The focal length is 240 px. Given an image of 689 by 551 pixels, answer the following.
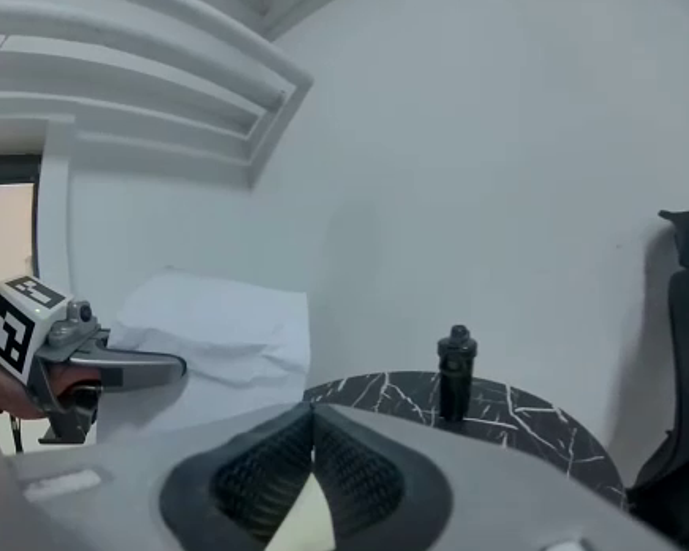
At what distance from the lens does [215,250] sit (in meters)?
1.14

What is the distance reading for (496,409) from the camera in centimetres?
51.3

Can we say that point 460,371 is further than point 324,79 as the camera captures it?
No

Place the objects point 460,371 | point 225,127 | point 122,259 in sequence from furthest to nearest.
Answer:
point 225,127
point 122,259
point 460,371

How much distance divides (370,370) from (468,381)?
24.05 inches

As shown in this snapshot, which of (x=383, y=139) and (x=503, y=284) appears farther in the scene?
(x=383, y=139)

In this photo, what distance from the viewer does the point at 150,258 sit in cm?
84.8

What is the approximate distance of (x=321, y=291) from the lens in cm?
114.9

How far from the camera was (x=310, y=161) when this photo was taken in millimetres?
1112

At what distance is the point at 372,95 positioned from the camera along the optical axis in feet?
3.02

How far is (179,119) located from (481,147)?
4.568 ft

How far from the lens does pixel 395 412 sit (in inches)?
22.18

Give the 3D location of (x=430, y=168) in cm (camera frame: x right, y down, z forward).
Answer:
(32.8, -40.1, 85.4)

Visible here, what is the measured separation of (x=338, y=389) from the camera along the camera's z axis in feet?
2.33

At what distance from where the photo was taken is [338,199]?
41.64 inches

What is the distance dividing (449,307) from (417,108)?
2.552 feet

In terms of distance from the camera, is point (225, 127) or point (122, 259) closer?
point (122, 259)

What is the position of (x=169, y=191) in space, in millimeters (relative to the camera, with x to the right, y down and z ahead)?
(-820, -420, 930)

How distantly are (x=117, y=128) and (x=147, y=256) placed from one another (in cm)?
62.7

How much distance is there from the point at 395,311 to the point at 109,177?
1353mm

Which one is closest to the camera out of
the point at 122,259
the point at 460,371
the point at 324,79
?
the point at 460,371

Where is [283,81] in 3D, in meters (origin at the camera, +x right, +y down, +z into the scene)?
(-0.311, -1.133, 1.146)

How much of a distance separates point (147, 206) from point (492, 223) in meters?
1.40
